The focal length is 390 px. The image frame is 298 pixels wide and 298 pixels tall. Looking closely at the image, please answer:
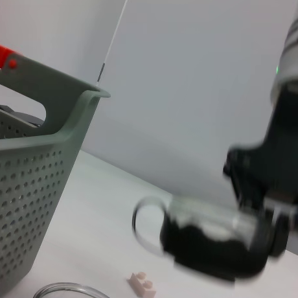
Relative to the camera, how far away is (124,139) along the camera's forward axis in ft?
2.918

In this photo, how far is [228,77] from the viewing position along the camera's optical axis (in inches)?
32.89

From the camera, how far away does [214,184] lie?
0.866m

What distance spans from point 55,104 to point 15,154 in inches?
6.00

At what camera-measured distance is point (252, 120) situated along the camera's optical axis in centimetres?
83.7

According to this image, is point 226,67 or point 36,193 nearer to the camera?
point 36,193

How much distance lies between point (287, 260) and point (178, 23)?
51.2cm

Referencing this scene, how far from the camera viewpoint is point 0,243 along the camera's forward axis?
10.66 inches

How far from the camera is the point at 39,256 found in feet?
1.374

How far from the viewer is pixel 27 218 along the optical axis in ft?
0.974

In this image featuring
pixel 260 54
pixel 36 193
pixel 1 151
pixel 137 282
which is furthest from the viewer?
pixel 260 54

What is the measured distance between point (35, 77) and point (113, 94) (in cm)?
49.7

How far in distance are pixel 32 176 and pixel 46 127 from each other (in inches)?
4.86

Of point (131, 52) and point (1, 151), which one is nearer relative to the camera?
point (1, 151)

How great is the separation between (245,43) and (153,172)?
0.329 metres

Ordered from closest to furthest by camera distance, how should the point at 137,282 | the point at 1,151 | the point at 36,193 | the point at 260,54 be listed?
the point at 1,151
the point at 36,193
the point at 137,282
the point at 260,54

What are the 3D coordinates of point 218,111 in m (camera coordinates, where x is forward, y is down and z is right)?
(0.847, -0.080, 0.146)

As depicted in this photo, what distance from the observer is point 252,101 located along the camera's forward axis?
0.833 meters

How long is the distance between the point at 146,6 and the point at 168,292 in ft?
2.001

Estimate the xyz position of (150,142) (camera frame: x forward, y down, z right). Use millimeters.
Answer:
(880, -14, 2)

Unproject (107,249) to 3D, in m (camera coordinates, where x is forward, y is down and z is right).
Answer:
(0.498, 0.127, -0.053)

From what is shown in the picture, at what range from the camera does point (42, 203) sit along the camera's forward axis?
0.312 metres

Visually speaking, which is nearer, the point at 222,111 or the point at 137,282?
the point at 137,282
